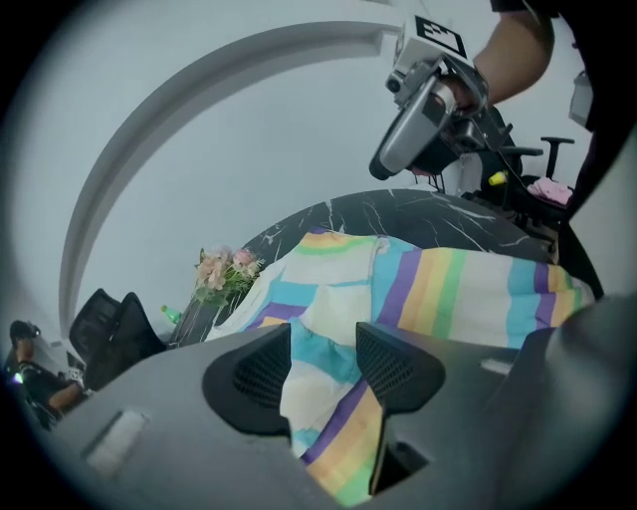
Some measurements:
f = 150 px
1. What's the straight distance from pixel x=287, y=191 over to pixel x=375, y=185, in metres?
0.559 metres
2. Is pixel x=332, y=295 more distant from the camera than 0.1 metres? Write 1 for yes and 0 for no.
1
3. Is pixel x=375, y=185 less than 2.2 metres out from the lens? Write 1 for yes and 0 for no.
1
4. Is pixel x=343, y=323 less than 0.1 metres out from the lens? Write 1 for yes and 0 for no.
0
